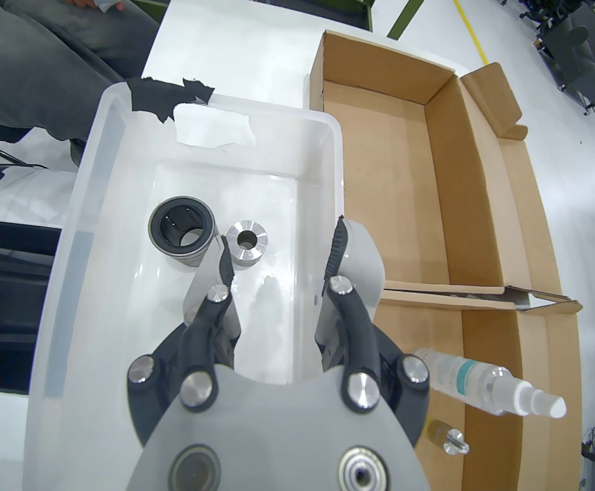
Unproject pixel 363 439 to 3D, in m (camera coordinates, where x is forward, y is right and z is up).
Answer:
(0.048, 0.017, -0.047)

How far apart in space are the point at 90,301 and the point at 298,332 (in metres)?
0.190

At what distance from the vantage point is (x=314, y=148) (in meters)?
0.231

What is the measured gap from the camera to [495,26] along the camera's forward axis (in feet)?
6.509

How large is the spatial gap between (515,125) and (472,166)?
250 millimetres

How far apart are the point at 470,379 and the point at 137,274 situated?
331 mm

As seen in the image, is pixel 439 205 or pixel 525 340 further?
pixel 439 205

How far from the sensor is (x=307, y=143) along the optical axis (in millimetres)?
229

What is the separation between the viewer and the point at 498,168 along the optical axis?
34.3cm

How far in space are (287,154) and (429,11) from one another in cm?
257.0

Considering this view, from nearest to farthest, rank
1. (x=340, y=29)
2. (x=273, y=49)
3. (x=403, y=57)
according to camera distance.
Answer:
1. (x=403, y=57)
2. (x=273, y=49)
3. (x=340, y=29)

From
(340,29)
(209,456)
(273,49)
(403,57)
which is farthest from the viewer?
(340,29)

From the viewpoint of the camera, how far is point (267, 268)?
0.256 meters

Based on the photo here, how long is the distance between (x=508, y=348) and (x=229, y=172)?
1.249ft

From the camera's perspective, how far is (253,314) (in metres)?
0.241

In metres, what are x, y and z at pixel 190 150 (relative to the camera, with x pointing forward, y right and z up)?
(0.244, -0.110, 0.096)

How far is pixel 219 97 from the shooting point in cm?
18.2

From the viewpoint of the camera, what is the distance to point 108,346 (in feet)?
0.667

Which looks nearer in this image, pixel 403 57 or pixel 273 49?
pixel 403 57

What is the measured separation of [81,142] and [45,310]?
483 millimetres

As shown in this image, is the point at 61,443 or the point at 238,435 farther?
the point at 61,443

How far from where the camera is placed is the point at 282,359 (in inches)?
9.31

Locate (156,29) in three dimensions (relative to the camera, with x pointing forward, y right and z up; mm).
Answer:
(434, -279, 438)
